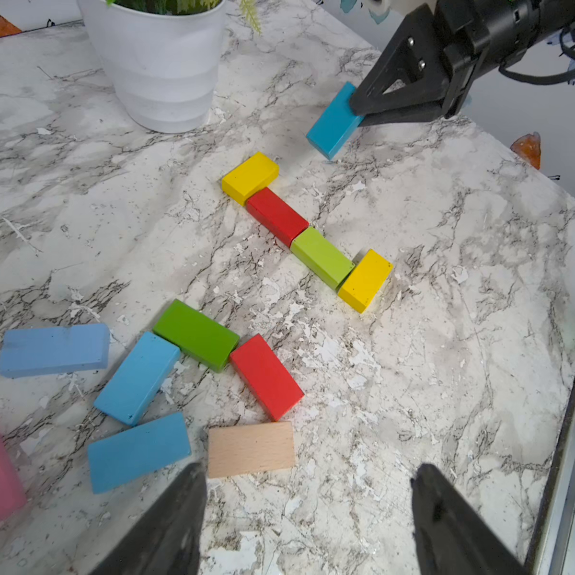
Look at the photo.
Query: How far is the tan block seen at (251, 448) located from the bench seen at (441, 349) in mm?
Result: 202 mm
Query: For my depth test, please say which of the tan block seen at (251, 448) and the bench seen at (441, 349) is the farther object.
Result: the bench
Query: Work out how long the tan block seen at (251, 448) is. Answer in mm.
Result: 59 mm
